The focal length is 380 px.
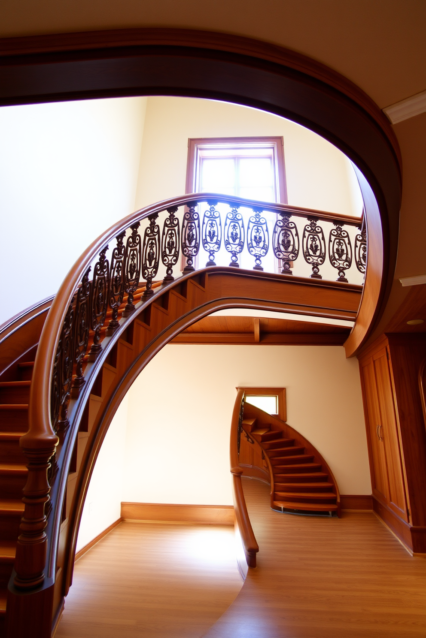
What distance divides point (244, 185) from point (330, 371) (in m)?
4.27

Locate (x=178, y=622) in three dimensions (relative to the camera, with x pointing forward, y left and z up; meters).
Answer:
(3.26, 0.30, -2.63)

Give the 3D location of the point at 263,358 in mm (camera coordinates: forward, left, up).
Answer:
(6641, -896, -699)

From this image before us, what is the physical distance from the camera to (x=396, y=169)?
74.4 inches

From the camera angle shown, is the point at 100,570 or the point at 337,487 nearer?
the point at 100,570

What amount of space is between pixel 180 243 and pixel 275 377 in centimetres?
325

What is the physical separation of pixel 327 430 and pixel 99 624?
4.31 meters

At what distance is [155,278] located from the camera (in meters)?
7.37

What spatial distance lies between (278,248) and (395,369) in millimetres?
2053

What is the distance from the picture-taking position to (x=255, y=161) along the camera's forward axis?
26.9ft

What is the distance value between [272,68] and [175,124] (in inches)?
305

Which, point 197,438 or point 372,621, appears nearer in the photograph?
point 372,621

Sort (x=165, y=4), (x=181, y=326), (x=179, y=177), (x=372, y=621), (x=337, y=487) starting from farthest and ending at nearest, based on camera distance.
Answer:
(x=179, y=177) > (x=337, y=487) > (x=181, y=326) > (x=372, y=621) > (x=165, y=4)

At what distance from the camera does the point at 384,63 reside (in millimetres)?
1452

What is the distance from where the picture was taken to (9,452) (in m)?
2.46

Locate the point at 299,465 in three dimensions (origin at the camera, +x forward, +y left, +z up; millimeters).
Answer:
(5953, -1373, -2322)

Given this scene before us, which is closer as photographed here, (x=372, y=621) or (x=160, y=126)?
(x=372, y=621)

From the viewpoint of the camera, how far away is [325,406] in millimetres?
6406

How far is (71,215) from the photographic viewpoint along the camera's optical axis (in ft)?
16.1

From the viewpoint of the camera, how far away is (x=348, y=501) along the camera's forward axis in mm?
5930

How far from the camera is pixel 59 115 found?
4633 mm

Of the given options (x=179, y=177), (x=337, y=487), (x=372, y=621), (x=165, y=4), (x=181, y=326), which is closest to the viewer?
(x=165, y=4)

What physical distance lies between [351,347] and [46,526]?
5.07 meters
